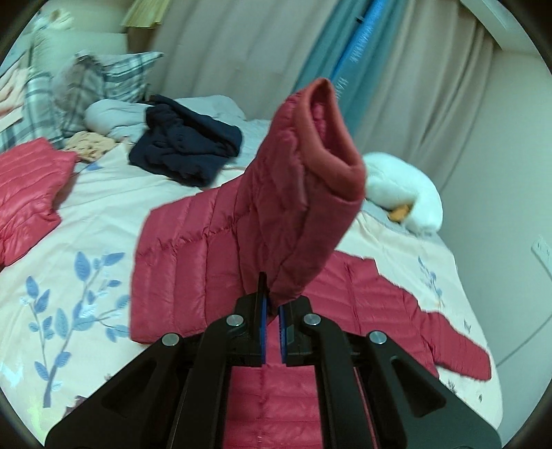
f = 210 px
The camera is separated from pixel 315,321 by 78 millimetres.
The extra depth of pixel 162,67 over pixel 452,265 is 282 millimetres.
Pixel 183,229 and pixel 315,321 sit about 139 millimetres from each other.
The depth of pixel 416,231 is 718 millimetres.
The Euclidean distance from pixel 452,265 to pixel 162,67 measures 1940 millimetres.
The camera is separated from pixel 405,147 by 1173 millimetres.
